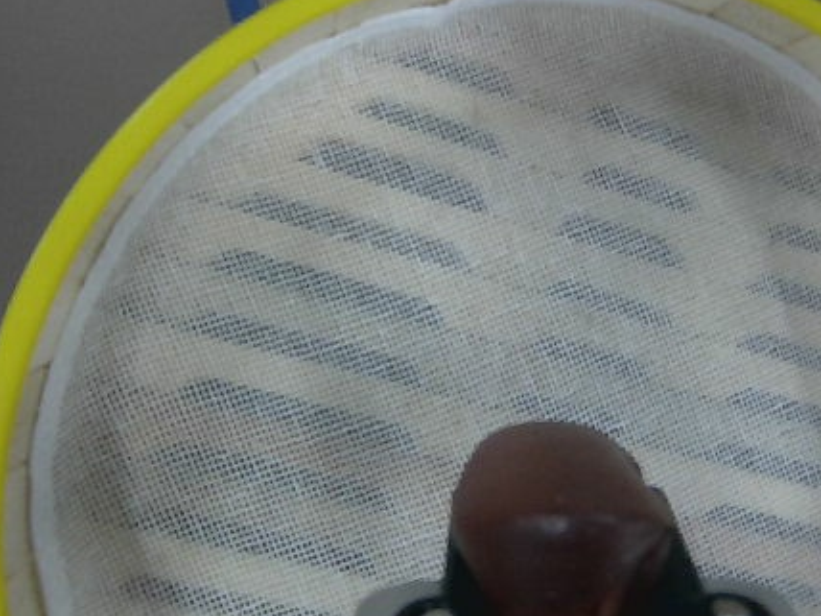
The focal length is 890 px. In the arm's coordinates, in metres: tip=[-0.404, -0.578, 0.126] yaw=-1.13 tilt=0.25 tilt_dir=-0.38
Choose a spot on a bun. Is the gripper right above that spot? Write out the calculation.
Bun: pixel (559, 521)
Going straight down, the gripper lands at: (557, 544)
Offset right in the image ≈ -0.008 m
Offset up in the image ≈ 0.013 m
Image right, in the arm's axes = (cos(yaw), sin(yaw)) = (cos(-1.13), sin(-1.13)) = (0.427, -0.904)
Image up, in the arm's axes = (-sin(yaw), cos(yaw)) = (0.904, 0.427)
Move = offset right × image right + offset up × image up = -0.008 × (0.427, -0.904) + 0.013 × (0.904, 0.427) = (0.008, 0.013) m
New position = tip + move = (-0.404, -0.578) + (0.008, 0.013) = (-0.396, -0.565) m
Distance to move = √(0.008² + 0.013²) = 0.015 m
Lined up (within 0.02 m)? 0.015 < 0.02, so yes
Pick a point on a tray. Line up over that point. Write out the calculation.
Tray: pixel (22, 377)
Going straight down, the gripper lands at: (557, 544)
Offset right in the image ≈ -0.095 m
Offset up in the image ≈ 0.031 m
Image right, in the arm's axes = (cos(yaw), sin(yaw)) = (cos(-1.13), sin(-1.13)) = (0.427, -0.904)
Image up, in the arm's axes = (-sin(yaw), cos(yaw)) = (0.904, 0.427)
Move = offset right × image right + offset up × image up = -0.095 × (0.427, -0.904) + 0.031 × (0.904, 0.427) = (-0.013, 0.099) m
New position = tip + move = (-0.404, -0.578) + (-0.013, 0.099) = (-0.417, -0.479) m
Distance to move = √((-0.013)² + 0.099²) = 0.100 m
Already lined up (within 0.02 m)? 0.100 ≥ 0.02, so no
